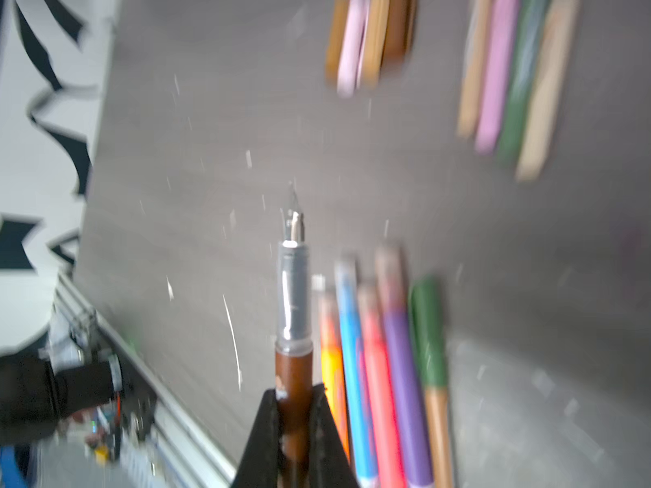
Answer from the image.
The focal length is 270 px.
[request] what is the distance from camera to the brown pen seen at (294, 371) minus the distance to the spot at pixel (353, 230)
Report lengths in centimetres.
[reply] -12.8 centimetres.
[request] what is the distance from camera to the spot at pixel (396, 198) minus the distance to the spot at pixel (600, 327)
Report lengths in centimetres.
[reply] 4.8 centimetres.
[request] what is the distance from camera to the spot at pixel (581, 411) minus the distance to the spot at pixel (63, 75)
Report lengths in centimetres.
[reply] -30.4 centimetres.
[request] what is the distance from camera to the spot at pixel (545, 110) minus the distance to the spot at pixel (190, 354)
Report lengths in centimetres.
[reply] -13.6 centimetres.
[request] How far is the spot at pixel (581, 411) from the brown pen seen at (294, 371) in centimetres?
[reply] 15.0 centimetres.
